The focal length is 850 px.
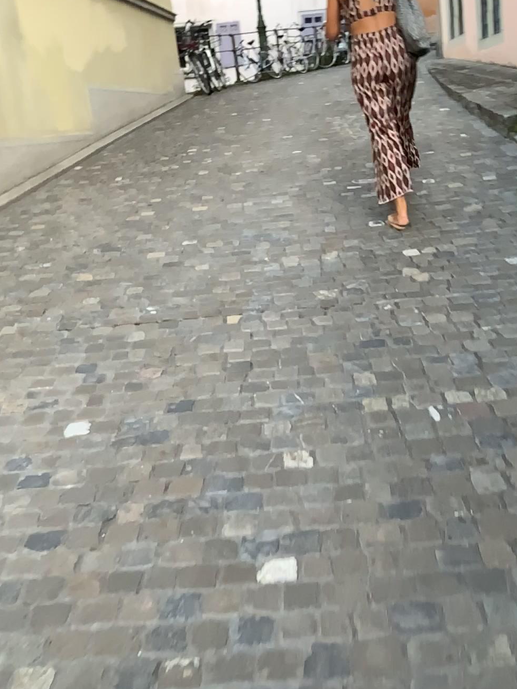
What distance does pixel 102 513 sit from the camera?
235cm

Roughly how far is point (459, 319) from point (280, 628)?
181 cm

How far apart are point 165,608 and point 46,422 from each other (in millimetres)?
1096

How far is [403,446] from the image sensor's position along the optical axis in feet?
8.32

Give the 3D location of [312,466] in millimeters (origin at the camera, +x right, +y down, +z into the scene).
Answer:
(157, 356, 2490)

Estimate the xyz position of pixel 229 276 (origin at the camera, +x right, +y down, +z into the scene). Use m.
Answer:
(-0.14, -0.34, 4.17)

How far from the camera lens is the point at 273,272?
4160 millimetres

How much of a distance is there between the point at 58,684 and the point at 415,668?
736mm

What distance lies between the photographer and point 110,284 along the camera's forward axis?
424cm

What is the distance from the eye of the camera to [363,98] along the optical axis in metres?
4.60

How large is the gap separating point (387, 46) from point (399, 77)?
0.60 feet

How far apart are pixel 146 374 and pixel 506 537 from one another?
1.54 m

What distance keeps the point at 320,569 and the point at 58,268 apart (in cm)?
298

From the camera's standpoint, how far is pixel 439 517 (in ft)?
7.20

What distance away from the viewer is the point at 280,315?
3608 millimetres

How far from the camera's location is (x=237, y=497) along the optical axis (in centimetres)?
238

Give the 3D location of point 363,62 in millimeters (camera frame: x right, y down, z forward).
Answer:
(570, -1528, 4549)

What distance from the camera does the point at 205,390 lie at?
3.01m
